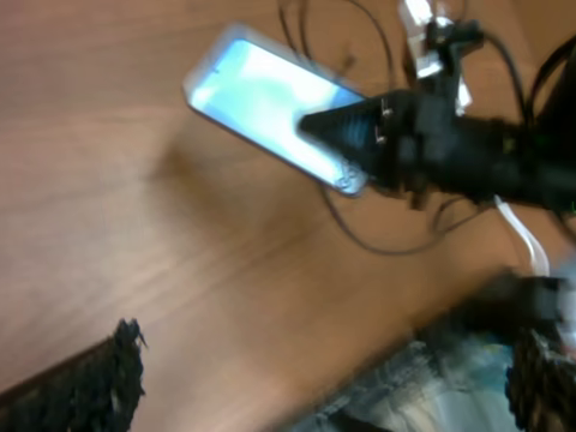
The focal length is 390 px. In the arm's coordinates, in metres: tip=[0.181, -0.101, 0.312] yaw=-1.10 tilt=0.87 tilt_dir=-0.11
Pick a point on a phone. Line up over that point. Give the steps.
Phone: at (251, 89)
Where the gripper would land: (137, 319)
Offset right in the image ≈ 0.038 m
Offset up in the image ≈ 0.175 m
Image right, in the arm's axes = (cos(yaw), sin(yaw)) = (cos(-1.10), sin(-1.10)) = (0.454, -0.891)
Image up, in the arm's axes = (-sin(yaw), cos(yaw)) = (0.891, 0.454)
Move = offset right * image right + offset up * image up = 0.038 * (0.454, -0.891) + 0.175 * (0.891, 0.454) = (0.173, 0.046) m
New position = tip + move = (0.181, -0.101) + (0.173, 0.046) = (0.354, -0.055) m
Length of the move = sqrt(0.173^2 + 0.046^2) = 0.179 m
Already lined up (within 0.02 m)? 0.179 >= 0.02, so no
